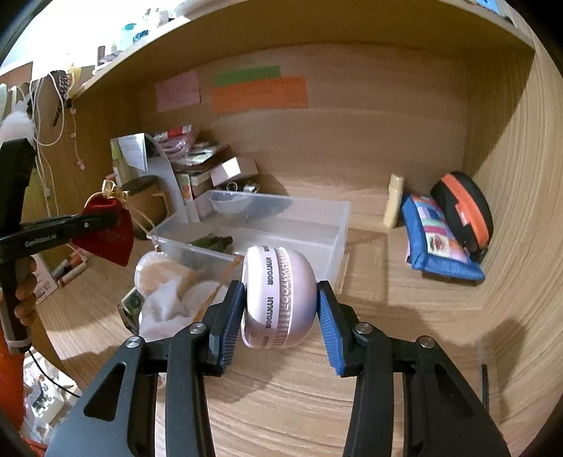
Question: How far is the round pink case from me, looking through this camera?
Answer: 9.7 cm

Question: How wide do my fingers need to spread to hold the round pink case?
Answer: 3.5 cm

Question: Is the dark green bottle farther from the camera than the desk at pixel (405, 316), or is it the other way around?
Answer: the dark green bottle

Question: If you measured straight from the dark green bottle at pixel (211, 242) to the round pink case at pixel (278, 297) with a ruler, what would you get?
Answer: 23.1 cm

